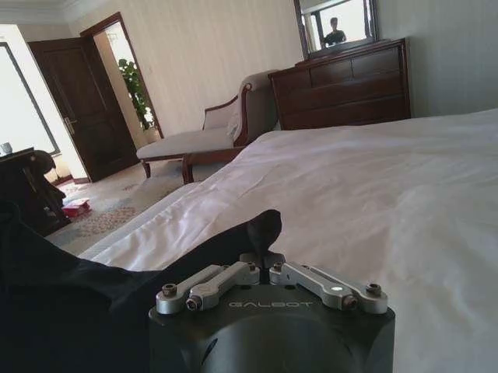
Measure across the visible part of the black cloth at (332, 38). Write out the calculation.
Physical size ~ 18.5 cm
Edges: (325, 41), (344, 34)
Apparent size = sqrt((344 - 325)**2 + (41 - 34)**2) = 20 px
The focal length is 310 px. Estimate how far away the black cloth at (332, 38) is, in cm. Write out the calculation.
Distance = focal length * physical size / apparent size = 310 * 18.5 / 20 = 286.8 cm
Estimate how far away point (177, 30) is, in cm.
367.5
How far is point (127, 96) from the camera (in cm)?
500.5
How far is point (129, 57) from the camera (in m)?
4.600
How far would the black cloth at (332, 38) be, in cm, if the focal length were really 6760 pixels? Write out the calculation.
Distance = focal length * physical size / apparent size = 6760 * 18.5 / 20 = 6253.0 cm
